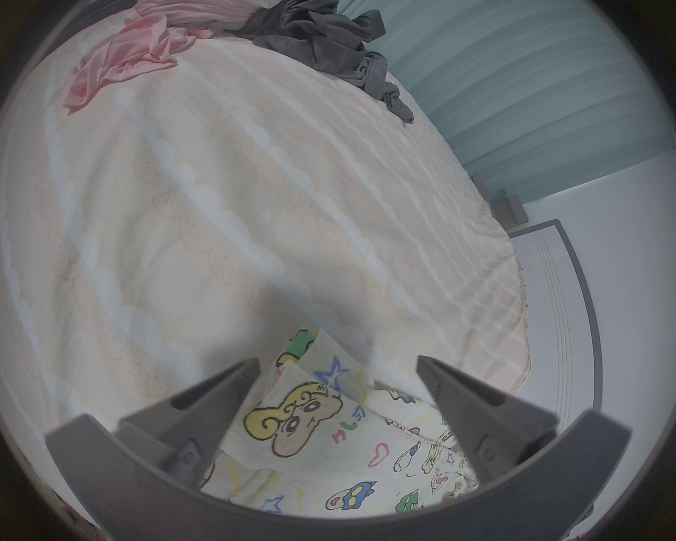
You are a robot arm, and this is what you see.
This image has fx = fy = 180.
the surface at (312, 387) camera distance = 7.9 cm
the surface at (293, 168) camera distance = 14.1 cm
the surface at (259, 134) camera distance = 12.8 cm
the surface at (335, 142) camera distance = 18.3 cm
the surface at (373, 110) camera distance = 28.1 cm
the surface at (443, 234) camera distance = 30.1 cm
